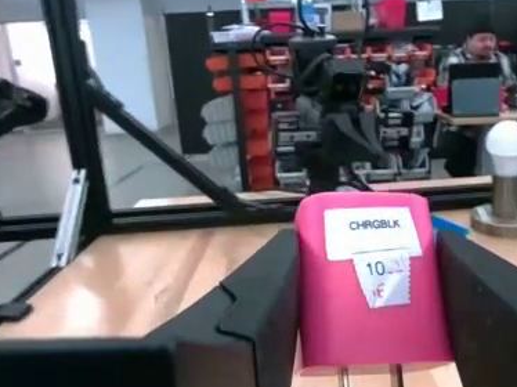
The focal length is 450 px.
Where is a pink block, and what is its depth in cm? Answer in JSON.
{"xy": [354, 335], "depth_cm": 8.9}
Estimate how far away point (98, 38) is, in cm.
465.9
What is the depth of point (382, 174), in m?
2.197
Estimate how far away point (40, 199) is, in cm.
296.2
